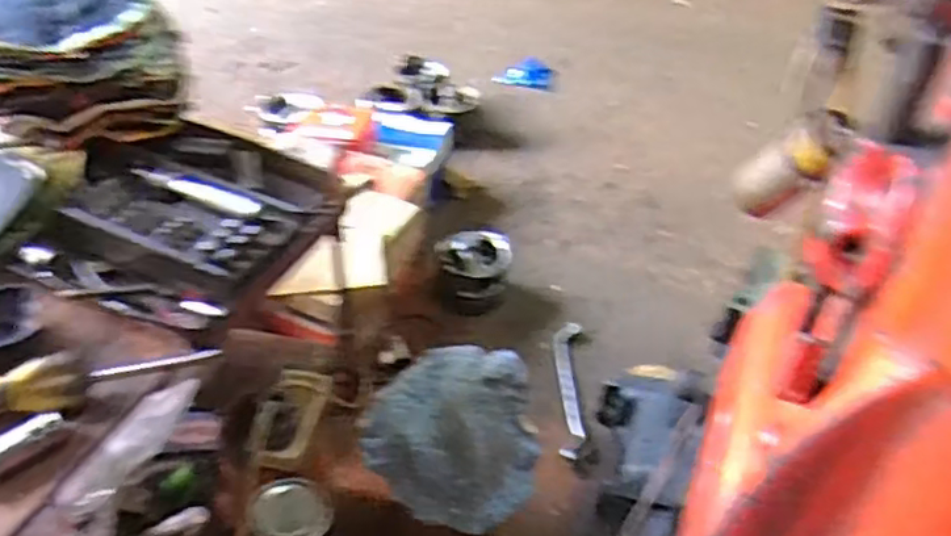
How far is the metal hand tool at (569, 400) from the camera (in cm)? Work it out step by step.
Edge pixels: (566, 322), (572, 461)
True size parallel to the image plane ≈ 17.2 cm
Apparent size = sqrt((572 - 566)^2 + (461 - 322)^2) = 139 px
Focal length ≈ 830 px
Distance from the camera = focal length * true size / apparent size = 830 * 17.2 / 139 = 102.7 cm
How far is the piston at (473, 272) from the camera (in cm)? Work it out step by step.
Edge pixels: (474, 229), (474, 315)
True size parallel to the image plane ≈ 11.8 cm
Apparent size = 315 - 229 = 86 px
Distance from the camera = focal length * true size / apparent size = 830 * 11.8 / 86 = 113.9 cm
